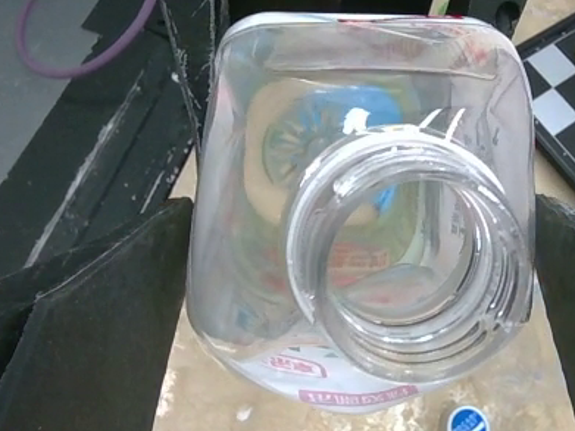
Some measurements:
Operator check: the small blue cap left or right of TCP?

Right.

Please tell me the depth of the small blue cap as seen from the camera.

Approximately 379mm.

